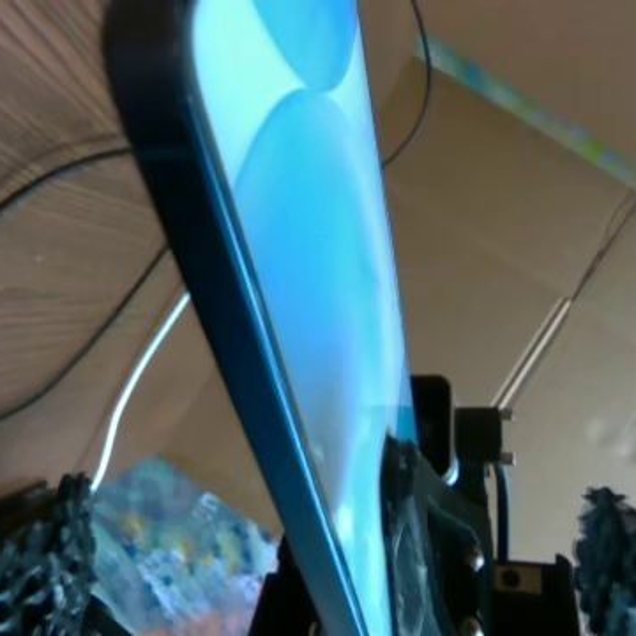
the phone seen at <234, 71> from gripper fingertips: 7.1 centimetres
